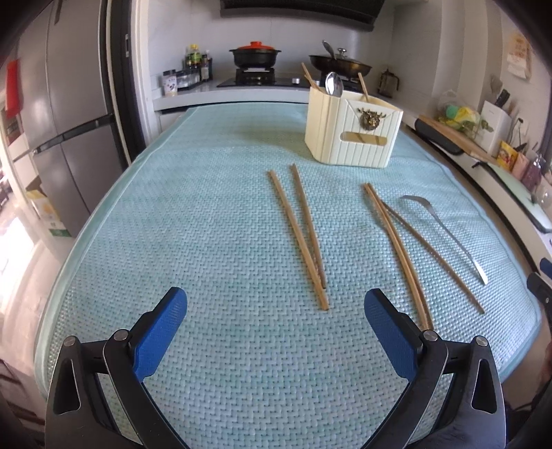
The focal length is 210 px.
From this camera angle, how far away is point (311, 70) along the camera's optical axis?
3.372 ft

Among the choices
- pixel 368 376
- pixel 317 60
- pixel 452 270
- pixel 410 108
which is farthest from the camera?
pixel 410 108

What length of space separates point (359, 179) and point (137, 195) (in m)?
0.358

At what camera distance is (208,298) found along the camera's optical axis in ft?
0.580

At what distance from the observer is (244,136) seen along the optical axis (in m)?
0.440

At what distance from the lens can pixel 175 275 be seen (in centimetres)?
19.2

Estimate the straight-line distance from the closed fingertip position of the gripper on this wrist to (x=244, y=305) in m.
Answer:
0.060

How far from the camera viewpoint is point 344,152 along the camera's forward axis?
0.343m

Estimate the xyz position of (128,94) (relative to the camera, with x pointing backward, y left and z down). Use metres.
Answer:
(-0.531, 0.537, -0.495)

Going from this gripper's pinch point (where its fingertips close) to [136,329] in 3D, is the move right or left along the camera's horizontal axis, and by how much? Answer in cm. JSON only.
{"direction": "left", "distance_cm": 5.7}

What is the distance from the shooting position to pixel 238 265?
0.676ft

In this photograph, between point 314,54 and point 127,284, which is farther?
point 314,54

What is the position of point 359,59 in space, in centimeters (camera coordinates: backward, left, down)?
(-94.4, -53.7, -106.2)

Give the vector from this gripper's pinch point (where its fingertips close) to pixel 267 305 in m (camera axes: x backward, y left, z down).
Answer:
(-0.046, 0.005, 0.031)

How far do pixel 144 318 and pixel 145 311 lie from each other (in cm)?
11.0

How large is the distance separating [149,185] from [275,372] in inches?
12.60

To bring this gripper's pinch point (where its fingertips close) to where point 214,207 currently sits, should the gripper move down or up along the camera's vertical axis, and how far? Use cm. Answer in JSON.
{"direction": "up", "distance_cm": 6.3}

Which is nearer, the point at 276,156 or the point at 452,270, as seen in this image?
the point at 452,270

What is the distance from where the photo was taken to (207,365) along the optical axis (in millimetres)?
133

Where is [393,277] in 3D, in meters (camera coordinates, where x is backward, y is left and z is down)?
(-0.196, -0.125, 0.052)

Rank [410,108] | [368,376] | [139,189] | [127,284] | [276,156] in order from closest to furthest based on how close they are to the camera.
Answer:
1. [368,376]
2. [127,284]
3. [139,189]
4. [276,156]
5. [410,108]

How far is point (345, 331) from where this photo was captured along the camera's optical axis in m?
0.158

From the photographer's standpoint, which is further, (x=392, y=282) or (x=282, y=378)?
(x=392, y=282)

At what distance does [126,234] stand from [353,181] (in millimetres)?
339

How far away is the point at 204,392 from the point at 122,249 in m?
0.185

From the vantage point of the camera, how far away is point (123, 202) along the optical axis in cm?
26.8

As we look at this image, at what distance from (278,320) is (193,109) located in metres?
0.748
